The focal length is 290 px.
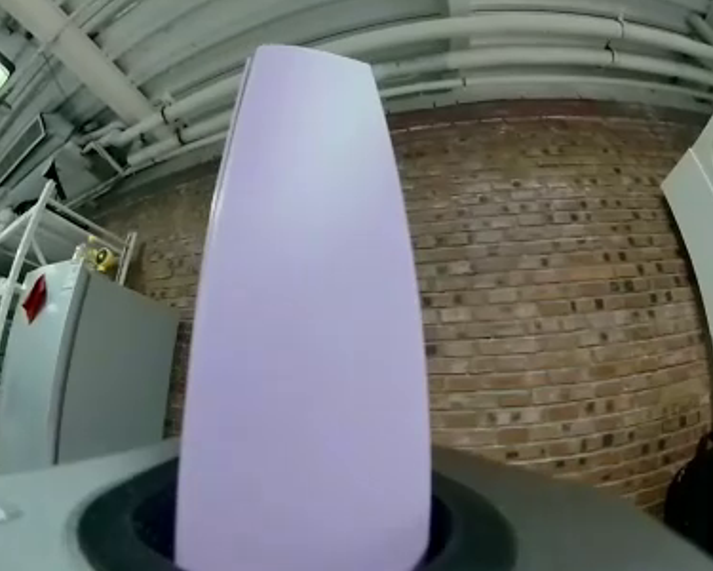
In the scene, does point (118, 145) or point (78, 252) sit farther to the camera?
point (118, 145)

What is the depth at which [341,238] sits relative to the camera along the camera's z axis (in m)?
0.082

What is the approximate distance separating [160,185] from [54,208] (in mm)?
829

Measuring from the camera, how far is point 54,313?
610mm

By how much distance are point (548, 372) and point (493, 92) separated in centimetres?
145.4

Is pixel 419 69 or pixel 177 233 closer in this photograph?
pixel 419 69

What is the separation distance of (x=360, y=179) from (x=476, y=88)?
6.117 ft

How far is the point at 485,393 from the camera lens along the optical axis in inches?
37.62

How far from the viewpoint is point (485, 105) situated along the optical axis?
1432 millimetres

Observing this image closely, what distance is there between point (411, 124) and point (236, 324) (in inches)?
65.76

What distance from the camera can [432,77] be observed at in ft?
4.291

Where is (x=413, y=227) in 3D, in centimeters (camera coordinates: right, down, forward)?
(24.5, -24.3, 122.3)

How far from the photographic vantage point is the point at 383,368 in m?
0.073

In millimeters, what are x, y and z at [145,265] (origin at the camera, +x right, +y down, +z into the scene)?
(-1250, -123, 1415)

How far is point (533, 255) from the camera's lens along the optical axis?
110.0 centimetres

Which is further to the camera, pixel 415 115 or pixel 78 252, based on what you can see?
pixel 415 115

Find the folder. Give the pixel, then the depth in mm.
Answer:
[308,375], 66 mm

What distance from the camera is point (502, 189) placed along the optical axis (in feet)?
4.020
